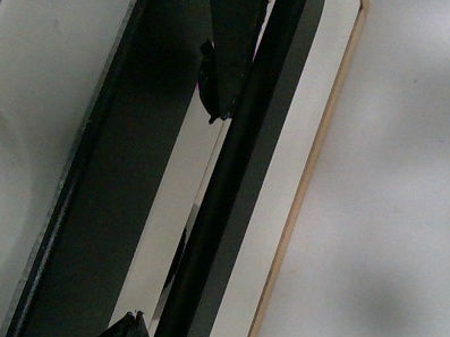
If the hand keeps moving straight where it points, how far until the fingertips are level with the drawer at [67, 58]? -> 18 millimetres from the fingertips.
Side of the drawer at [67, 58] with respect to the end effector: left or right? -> I'm going with left.
